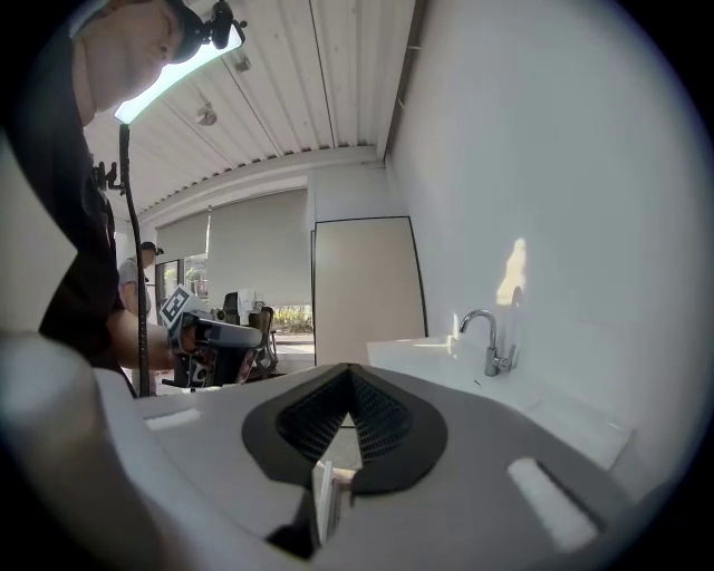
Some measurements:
Query: Next: the spot at pixel column 350, row 437 or the spot at pixel column 308, row 349, which is closer to the camera? Reply in plain English.
Result: The spot at pixel column 350, row 437, by the look of it.
Query: Which is closer to the camera if you compare the spot at pixel column 271, row 229 and the spot at pixel column 367, row 303? Tell me briefly.
Result: The spot at pixel column 367, row 303 is nearer.
Query: For this image, determine the depth of the spot at pixel column 341, row 209. Tell me briefly.
Result: I'd say 1.93 m.
Query: Taking depth into account, what's the distance between the spot at pixel column 350, row 437 and the spot at pixel column 330, row 197? Tell me briefly.
Result: Approximately 2.44 m.
Query: Compute the depth of the spot at pixel column 330, row 197 in camera coordinates. Tell me briefly.
Result: I'd say 1.95 m.
Query: Estimate the distance between the camera and the spot at pixel column 248, row 255. Tell me briefly.
Result: I'd say 2.15 m.
